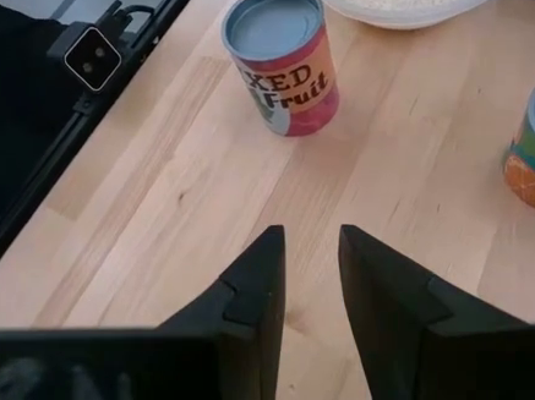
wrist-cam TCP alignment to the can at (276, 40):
Left 0.5 in / up 1.9 in.
